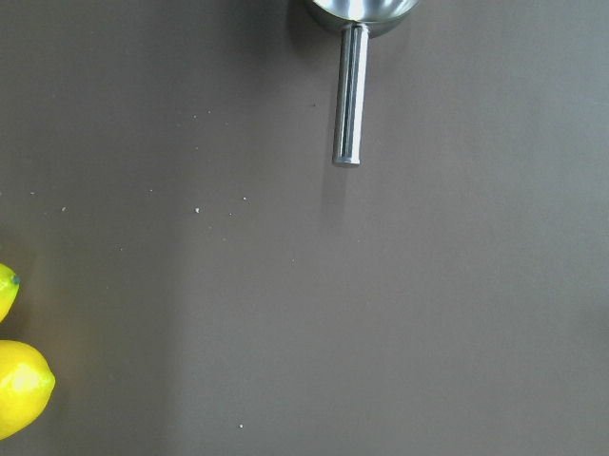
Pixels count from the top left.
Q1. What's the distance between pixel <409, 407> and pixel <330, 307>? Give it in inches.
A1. About 4.3in

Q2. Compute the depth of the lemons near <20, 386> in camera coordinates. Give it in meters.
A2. About 0.284m

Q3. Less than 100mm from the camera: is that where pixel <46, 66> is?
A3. No

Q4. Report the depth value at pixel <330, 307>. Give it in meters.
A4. About 0.353m

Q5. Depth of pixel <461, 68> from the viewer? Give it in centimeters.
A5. About 35.2cm

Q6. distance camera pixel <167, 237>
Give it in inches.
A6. About 13.3in

